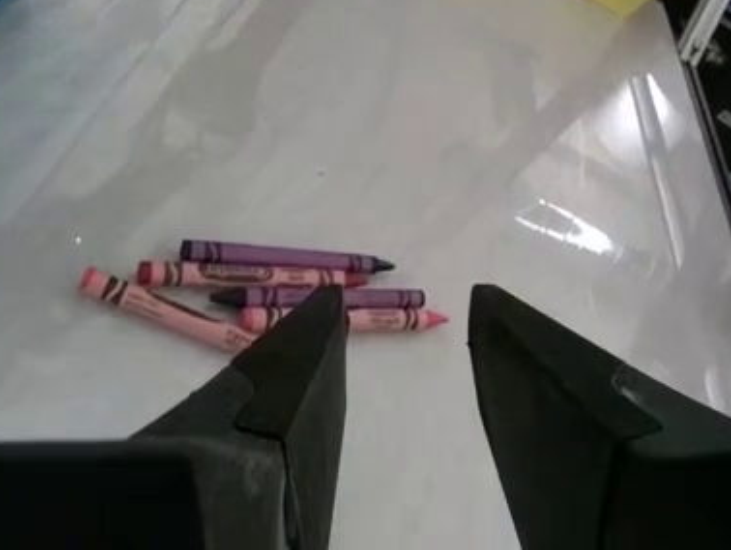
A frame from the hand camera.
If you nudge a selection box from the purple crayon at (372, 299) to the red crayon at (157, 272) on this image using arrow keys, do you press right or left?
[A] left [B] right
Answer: A
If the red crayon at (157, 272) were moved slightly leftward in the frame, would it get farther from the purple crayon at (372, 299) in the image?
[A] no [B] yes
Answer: B
